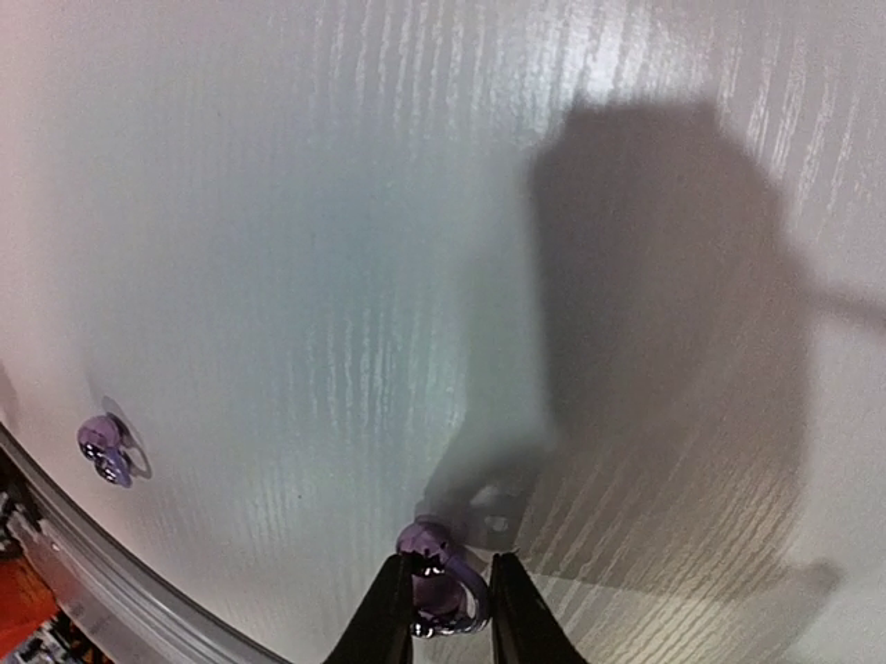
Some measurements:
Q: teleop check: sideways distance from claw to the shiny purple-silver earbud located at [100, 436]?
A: left 123 mm
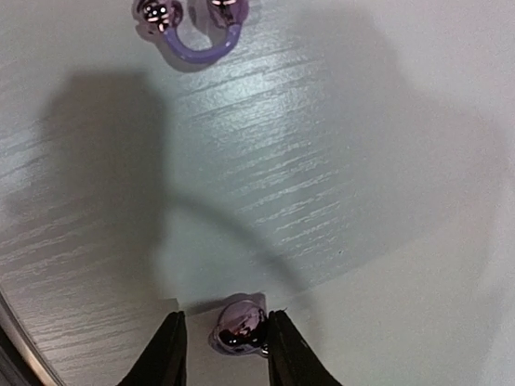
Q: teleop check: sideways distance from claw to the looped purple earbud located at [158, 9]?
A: left 18 mm
